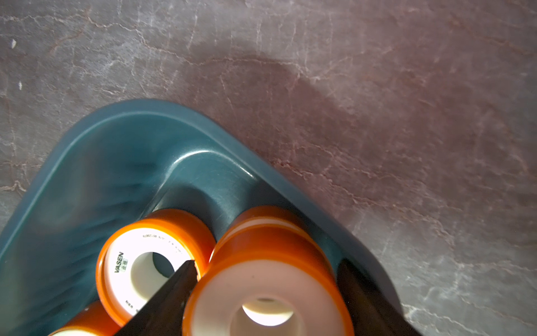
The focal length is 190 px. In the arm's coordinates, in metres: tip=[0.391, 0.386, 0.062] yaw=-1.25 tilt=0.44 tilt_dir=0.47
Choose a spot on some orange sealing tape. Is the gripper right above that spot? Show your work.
Orange sealing tape: at (226, 290)
Where the gripper would land: (270, 235)
Offset right in the picture ≈ -0.014 m
Offset up in the picture ≈ 0.007 m (measured in the arm's xy plane; from this camera angle, the point appears below the landing spot)
Picture right, in the arm's axes = (cos(yaw), sin(yaw)) = (cos(-1.25), sin(-1.25)) = (0.315, -0.949)
Picture up, in the arm's axes = (-sin(yaw), cos(yaw)) = (0.949, 0.315)
Move = offset right · picture right + offset up · picture up = -0.014 · (0.315, -0.949) + 0.007 · (0.949, 0.315) = (0.002, 0.015) m
New position = tip + move = (0.391, 0.386) + (0.002, 0.015) = (0.393, 0.401) m
Distance to move = √(0.002² + 0.015²) = 0.015 m
Lined up (within 0.02 m)? 0.015 < 0.02, so yes
